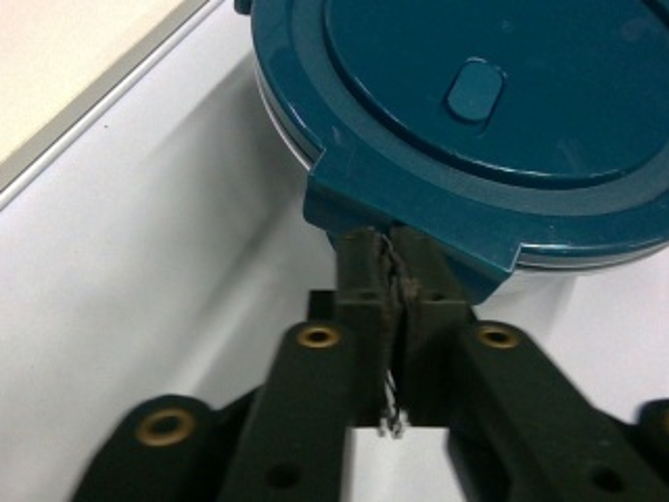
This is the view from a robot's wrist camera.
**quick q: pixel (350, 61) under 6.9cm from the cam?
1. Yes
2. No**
2

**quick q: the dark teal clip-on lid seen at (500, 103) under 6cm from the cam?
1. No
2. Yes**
1

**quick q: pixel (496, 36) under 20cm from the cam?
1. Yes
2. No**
1

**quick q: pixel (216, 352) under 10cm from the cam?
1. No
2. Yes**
1

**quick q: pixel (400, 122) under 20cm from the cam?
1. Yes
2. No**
1

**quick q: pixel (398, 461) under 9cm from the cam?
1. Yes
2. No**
2

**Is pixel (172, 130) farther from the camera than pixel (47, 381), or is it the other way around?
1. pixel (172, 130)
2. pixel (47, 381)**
1

